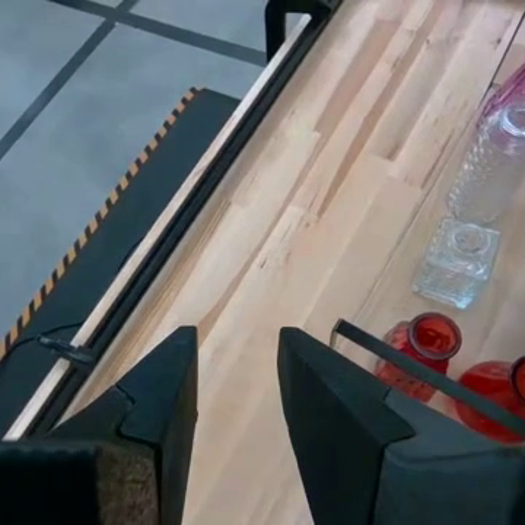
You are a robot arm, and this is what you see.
> Which direction and how far sideways to align the fingertips with the red vase at 423,337? Give it in cm.
Should be 15.5 cm right.
> Tell me the along-axis distance from the gripper's tips to the red vase at 423,337. Give it in cm.
21.5 cm along the approach axis.
